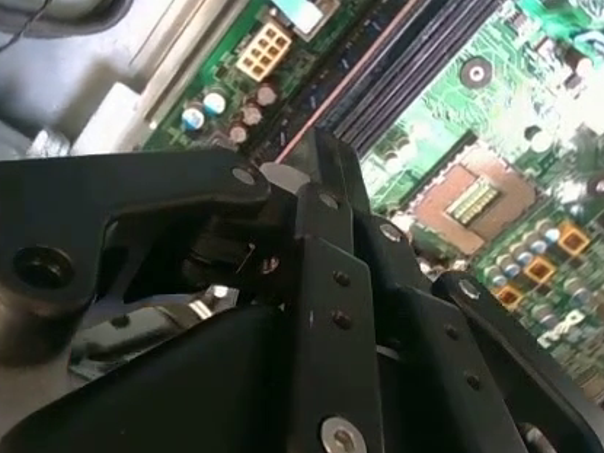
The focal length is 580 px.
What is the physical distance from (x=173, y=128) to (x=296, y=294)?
0.144m

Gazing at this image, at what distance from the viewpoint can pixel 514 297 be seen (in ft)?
0.838

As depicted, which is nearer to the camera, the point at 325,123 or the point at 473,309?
the point at 473,309

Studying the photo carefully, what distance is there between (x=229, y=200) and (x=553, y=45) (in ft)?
0.497

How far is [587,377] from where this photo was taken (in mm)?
287

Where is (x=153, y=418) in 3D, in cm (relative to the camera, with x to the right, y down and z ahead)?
(-1.6, 2.1, 6.5)

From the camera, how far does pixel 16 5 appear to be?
19.9 cm

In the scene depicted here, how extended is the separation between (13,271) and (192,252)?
44 millimetres

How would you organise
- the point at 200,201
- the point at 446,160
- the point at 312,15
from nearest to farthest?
the point at 200,201, the point at 312,15, the point at 446,160

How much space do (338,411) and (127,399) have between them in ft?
0.078

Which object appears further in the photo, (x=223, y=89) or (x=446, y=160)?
(x=446, y=160)

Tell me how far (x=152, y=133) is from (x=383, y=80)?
0.088m

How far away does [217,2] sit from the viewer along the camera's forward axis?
0.199 meters

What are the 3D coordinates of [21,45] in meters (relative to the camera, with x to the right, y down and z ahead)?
(-0.105, -0.067, 0.209)

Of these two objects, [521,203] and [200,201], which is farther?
[521,203]

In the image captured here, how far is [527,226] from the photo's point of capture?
240mm

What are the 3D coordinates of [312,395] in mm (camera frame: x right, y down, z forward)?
(1, 19, 68)

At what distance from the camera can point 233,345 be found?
0.266ft

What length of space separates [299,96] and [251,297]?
10.5 centimetres

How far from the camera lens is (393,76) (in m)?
0.200

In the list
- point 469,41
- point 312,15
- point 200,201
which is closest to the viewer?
point 200,201

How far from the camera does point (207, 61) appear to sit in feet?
0.658

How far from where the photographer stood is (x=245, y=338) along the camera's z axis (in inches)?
3.27
